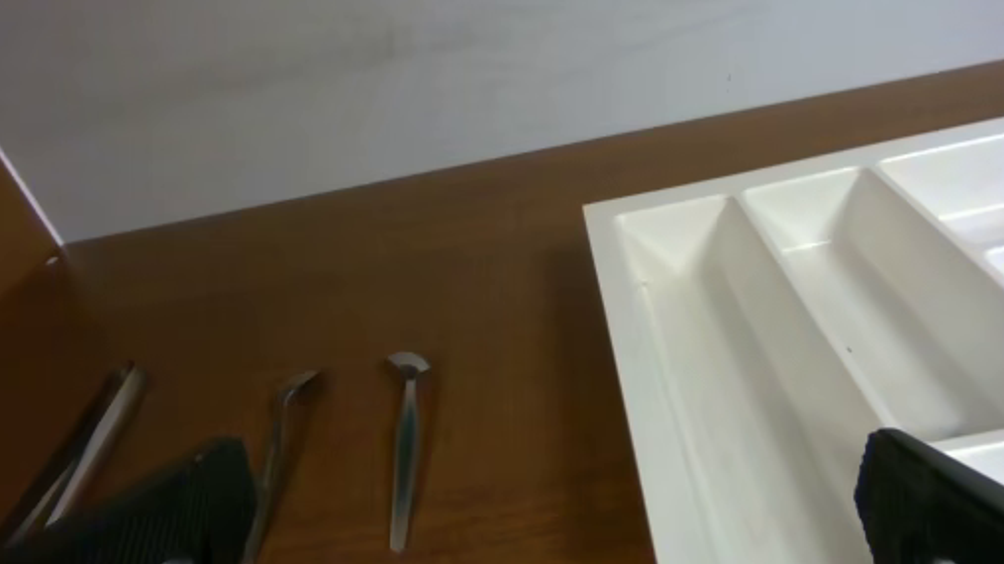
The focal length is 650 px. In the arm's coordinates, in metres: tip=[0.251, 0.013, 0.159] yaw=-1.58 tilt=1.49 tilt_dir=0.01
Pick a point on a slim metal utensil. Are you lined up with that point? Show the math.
Slim metal utensil: pixel (410, 365)
Where the gripper would land if lowered vertically: below the image
Offset right in the image ≈ -0.125 m
Offset up in the image ≈ 0.229 m
Image right, in the arm's axes = (cos(yaw), sin(yaw)) = (cos(-1.58), sin(-1.58)) = (-0.009, -1.000)
Image up, in the arm's axes = (-sin(yaw), cos(yaw)) = (1.000, -0.009)
Move = offset right × image right + offset up × image up = -0.125 × (-0.009, -1.000) + 0.229 × (1.000, -0.009) = (0.230, 0.123) m
New position = tip + move = (0.251, 0.013) + (0.230, 0.123) = (0.481, 0.136) m
Distance to move = √(0.230² + 0.123²) = 0.261 m
Lined up (within 0.02 m)? 0.261 ≥ 0.02, so no
